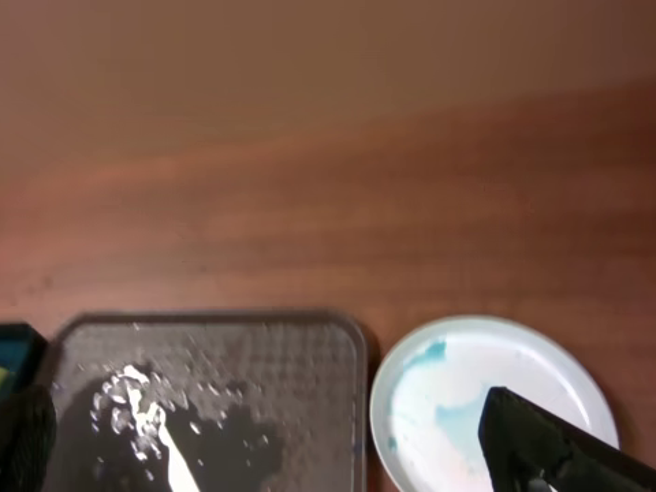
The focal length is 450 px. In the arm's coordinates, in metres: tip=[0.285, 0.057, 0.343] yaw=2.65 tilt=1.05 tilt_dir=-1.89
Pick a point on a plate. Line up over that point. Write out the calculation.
Plate: at (472, 397)
Spot straight below the gripper: below the picture
Offset right in the picture ≈ 0.090 m
Offset up in the picture ≈ 0.087 m
Picture right, in the arm's axes = (cos(yaw), sin(yaw)) = (cos(2.65), sin(2.65)) = (-0.882, 0.472)
Picture up, in the arm's axes = (-sin(yaw), cos(yaw)) = (-0.472, -0.882)
Move = offset right × picture right + offset up × picture up = 0.090 × (-0.882, 0.472) + 0.087 × (-0.472, -0.882) = (-0.120, -0.034) m
New position = tip + move = (0.285, 0.057) + (-0.120, -0.034) = (0.165, 0.023) m
Length of the move = √((-0.120)² + (-0.034)²) = 0.125 m
Lined up before the move (within 0.02 m)? 0.125 ≥ 0.02, so no
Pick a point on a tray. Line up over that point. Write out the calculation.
Tray: at (211, 358)
Spot straight below the gripper: below the picture
Offset right in the picture ≈ -0.172 m
Offset up in the picture ≈ 0.150 m
Picture right, in the arm's axes = (cos(yaw), sin(yaw)) = (cos(2.65), sin(2.65)) = (-0.882, 0.472)
Picture up, in the arm's axes = (-sin(yaw), cos(yaw)) = (-0.472, -0.882)
Move = offset right × picture right + offset up × picture up = -0.172 × (-0.882, 0.472) + 0.150 × (-0.472, -0.882) = (0.081, -0.213) m
New position = tip + move = (0.285, 0.057) + (0.081, -0.213) = (0.366, -0.156) m
Length of the move = √(0.081² + (-0.213)²) = 0.228 m
Lined up before the move (within 0.02 m)? 0.228 ≥ 0.02, so no
